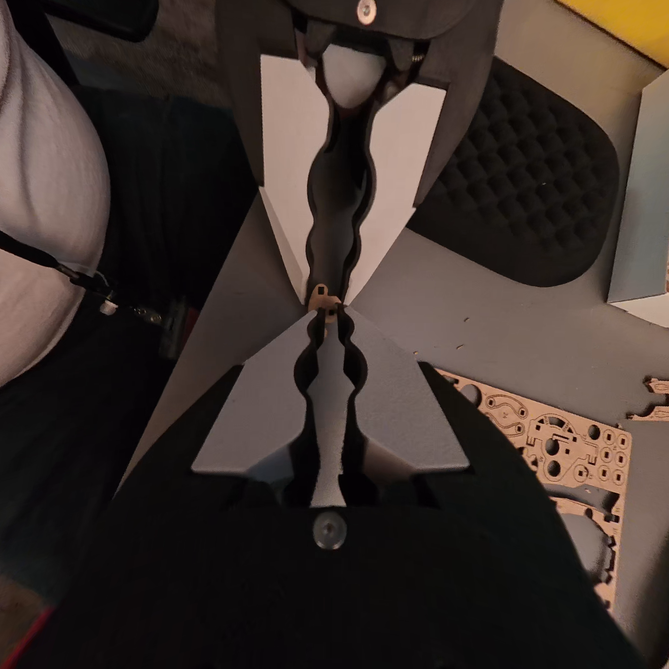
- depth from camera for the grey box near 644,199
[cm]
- 19.7 cm.
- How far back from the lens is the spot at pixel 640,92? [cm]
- 22.6 cm.
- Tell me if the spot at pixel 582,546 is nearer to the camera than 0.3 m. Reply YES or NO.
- YES.
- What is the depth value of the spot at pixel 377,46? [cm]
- 9.8 cm.
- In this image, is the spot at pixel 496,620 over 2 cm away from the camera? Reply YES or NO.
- YES.
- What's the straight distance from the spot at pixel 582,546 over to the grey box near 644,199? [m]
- 0.241 m.
